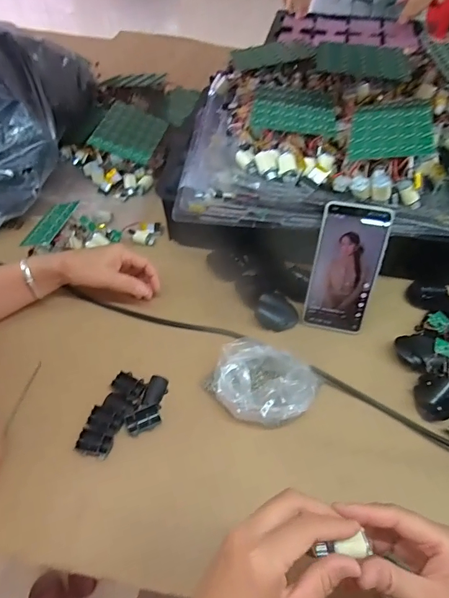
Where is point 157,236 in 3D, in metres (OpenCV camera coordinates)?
(-0.107, -0.099, 0.625)

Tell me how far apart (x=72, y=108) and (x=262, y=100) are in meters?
0.39

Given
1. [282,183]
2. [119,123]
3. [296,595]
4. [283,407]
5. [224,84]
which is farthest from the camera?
[119,123]

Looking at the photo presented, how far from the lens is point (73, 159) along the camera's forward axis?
2.444ft

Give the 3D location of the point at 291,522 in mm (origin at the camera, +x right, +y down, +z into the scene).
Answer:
(45, 153, 268)

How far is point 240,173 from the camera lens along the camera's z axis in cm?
49.3

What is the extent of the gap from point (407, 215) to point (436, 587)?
36.2 centimetres

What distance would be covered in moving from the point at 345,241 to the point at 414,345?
0.16 meters

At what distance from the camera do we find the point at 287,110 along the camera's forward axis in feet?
1.66

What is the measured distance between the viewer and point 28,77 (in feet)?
2.08

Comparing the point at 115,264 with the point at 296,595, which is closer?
the point at 296,595

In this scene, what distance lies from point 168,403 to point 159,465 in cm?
6.8

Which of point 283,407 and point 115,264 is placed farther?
point 115,264

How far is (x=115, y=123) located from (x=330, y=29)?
1.928 feet

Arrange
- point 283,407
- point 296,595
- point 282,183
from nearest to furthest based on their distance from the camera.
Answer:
point 296,595
point 283,407
point 282,183

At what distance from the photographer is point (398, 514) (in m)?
0.28

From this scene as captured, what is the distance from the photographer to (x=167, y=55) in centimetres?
110.4

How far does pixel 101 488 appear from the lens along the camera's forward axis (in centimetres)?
40.5

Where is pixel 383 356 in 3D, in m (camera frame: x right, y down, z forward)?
(0.203, 0.074, 0.501)

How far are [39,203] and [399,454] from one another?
655 mm

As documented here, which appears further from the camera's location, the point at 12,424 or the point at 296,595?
the point at 12,424

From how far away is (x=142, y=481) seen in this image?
41.3 centimetres

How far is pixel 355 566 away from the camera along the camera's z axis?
0.26 m
